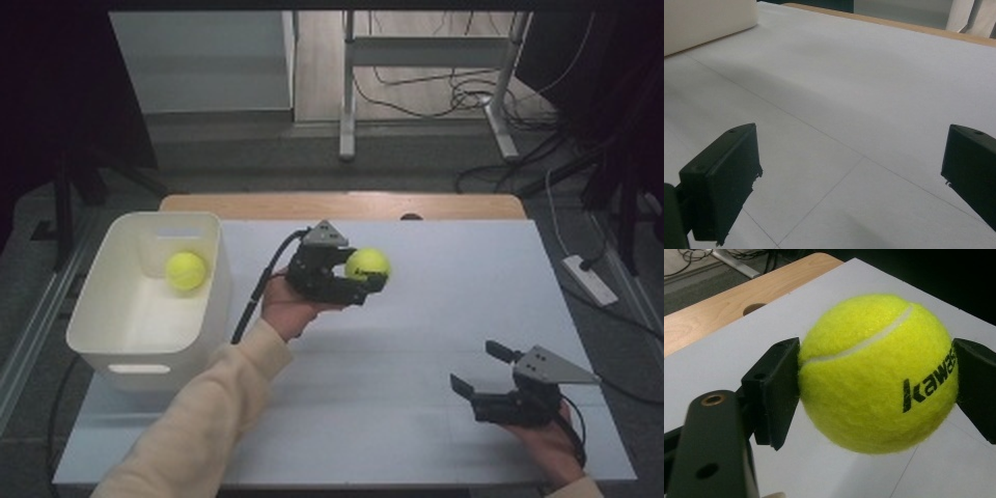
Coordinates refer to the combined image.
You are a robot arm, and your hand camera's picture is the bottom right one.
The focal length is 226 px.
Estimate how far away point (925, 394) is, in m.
0.066
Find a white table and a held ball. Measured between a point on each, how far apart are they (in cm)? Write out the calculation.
White table: pixel (719, 358), depth ~ 28.1 cm
Held ball: pixel (877, 374), depth ~ 6.2 cm
Difference across the image ~ 18.3 cm
Depth difference = 28.1 - 6.2 = 21.9 cm
Straight-line distance = sqrt(difference across the image**2 + depth difference**2) = sqrt(18.3**2 + 21.9**2) = 28.5 cm
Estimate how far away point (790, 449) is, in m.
0.225
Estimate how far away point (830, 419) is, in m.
0.070
